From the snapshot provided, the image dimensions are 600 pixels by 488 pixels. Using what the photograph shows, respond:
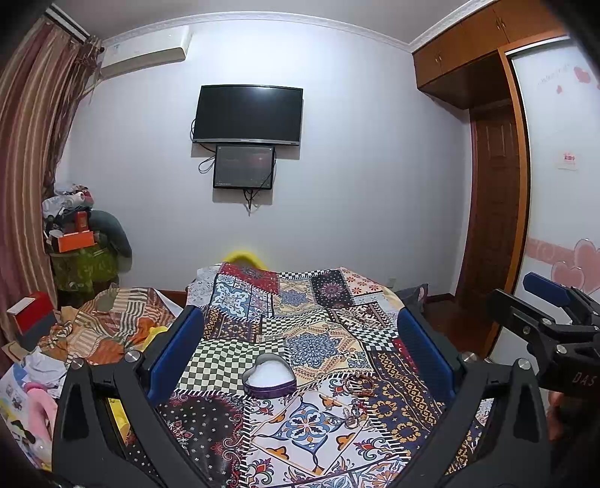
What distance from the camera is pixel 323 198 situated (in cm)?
161.5

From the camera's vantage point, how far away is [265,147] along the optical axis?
1.407 meters

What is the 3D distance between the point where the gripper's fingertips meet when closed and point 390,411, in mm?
299

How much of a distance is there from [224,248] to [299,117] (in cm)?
104.5

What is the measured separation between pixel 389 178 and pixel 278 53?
132.8 cm

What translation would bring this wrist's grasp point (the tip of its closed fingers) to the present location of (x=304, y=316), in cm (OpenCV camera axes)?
(1.1, 19.4, 55.1)

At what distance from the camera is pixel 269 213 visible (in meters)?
1.574

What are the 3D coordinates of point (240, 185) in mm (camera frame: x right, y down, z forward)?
(-393, -365, 1431)

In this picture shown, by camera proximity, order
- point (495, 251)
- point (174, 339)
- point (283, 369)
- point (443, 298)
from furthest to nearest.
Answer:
point (443, 298) → point (495, 251) → point (283, 369) → point (174, 339)

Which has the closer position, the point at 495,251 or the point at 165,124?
the point at 165,124

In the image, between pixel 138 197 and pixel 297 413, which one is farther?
pixel 138 197

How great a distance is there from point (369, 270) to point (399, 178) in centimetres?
78.3

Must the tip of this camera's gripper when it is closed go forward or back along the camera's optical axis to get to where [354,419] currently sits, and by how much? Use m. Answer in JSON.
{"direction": "forward", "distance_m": 0.135}

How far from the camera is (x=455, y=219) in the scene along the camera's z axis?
1.876 m

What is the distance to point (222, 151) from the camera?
1.364m

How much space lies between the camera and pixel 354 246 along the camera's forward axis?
1736 mm

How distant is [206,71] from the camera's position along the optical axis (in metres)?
1.258

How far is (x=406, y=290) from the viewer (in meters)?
1.701

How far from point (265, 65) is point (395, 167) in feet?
4.227

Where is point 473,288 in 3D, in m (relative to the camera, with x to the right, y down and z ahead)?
(1.637, 0.437, 1.705)

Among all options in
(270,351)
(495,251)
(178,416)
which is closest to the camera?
(178,416)

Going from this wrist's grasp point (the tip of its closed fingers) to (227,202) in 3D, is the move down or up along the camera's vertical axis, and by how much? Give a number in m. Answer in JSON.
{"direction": "up", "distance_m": 0.304}

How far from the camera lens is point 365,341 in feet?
1.616

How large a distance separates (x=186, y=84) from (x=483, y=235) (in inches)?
109.02

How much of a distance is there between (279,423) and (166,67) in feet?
6.999

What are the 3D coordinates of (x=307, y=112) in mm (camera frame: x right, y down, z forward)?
(50, -922, 1466)
